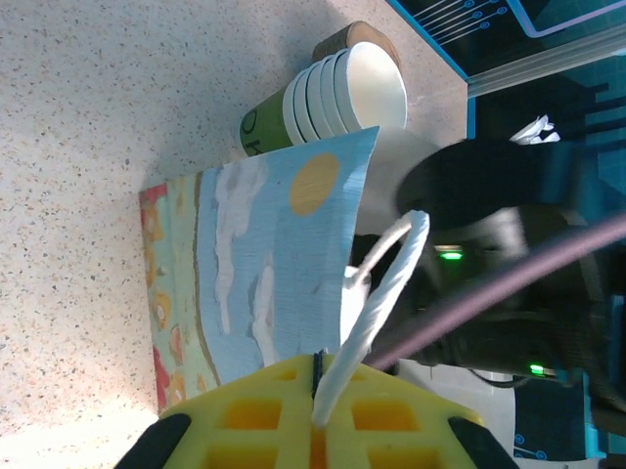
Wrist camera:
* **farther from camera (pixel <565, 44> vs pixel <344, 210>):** pixel <565, 44>
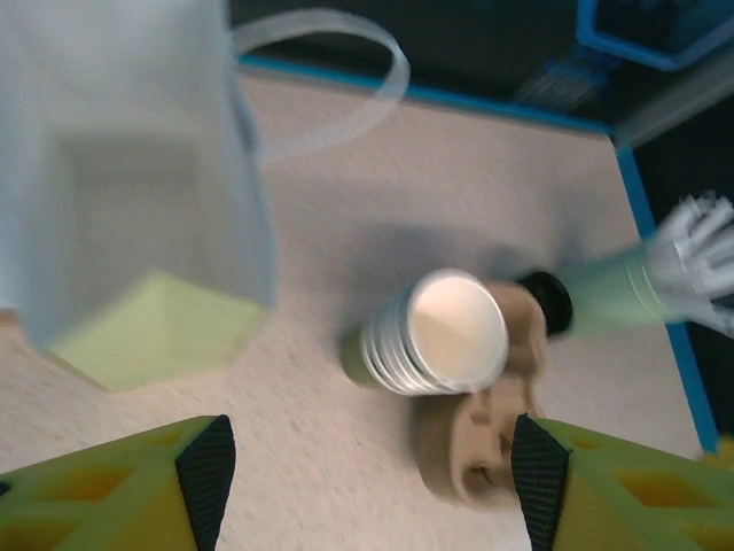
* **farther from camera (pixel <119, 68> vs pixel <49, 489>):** pixel <119, 68>
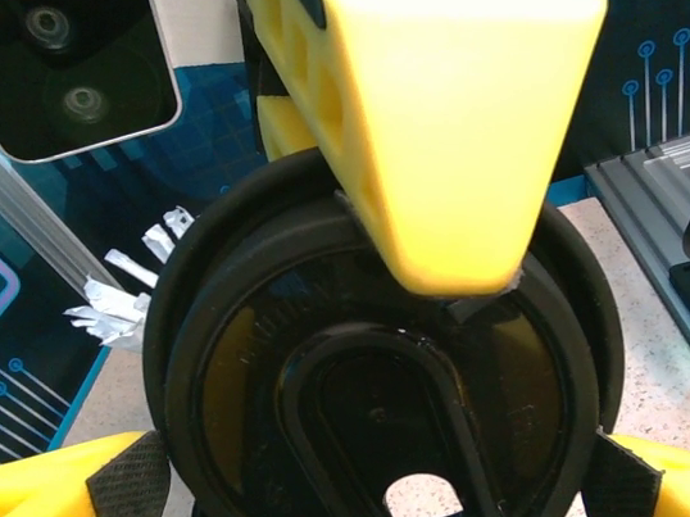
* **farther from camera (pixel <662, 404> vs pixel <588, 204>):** pixel <588, 204>
